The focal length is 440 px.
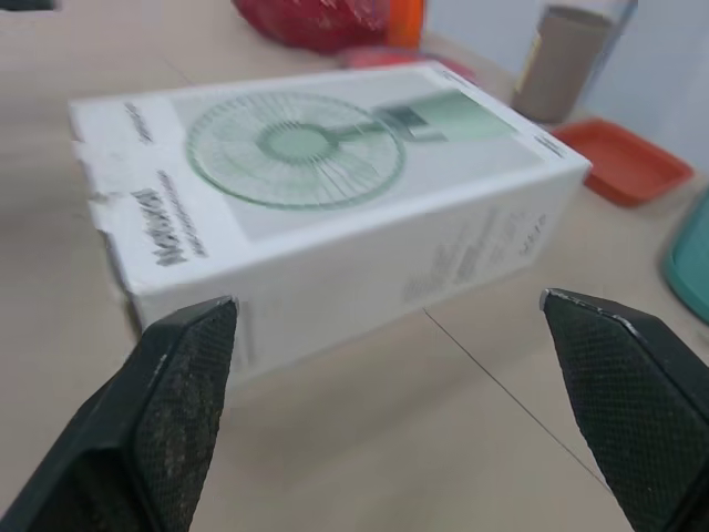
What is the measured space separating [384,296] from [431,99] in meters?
0.128

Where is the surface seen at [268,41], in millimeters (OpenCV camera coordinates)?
(-109, -281, 529)

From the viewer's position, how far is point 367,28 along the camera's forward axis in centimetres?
51.8

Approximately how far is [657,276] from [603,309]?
0.302m

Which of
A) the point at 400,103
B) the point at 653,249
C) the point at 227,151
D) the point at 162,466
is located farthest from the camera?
the point at 653,249

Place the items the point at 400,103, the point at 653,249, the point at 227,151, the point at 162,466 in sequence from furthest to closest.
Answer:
1. the point at 653,249
2. the point at 400,103
3. the point at 227,151
4. the point at 162,466

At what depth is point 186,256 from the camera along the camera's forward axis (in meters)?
0.153

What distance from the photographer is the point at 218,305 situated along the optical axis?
8.9cm

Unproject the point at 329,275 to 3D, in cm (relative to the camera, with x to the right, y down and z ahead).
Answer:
(-1.2, 0.3, 19.0)

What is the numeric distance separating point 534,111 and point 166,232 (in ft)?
1.496

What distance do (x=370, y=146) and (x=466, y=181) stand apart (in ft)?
0.168

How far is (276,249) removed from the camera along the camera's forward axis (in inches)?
6.45

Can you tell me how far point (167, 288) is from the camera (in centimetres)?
14.6

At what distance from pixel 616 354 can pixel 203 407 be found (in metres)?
0.072

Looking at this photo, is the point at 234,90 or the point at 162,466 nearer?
the point at 162,466

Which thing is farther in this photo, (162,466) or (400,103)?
(400,103)

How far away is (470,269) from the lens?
0.838 feet

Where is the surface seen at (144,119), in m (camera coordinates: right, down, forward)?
(-0.103, -0.072, 0.207)

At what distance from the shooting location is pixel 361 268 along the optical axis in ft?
0.653

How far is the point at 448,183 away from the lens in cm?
20.5

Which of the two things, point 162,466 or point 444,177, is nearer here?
point 162,466

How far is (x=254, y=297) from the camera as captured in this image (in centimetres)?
17.4

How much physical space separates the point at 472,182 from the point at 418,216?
38mm
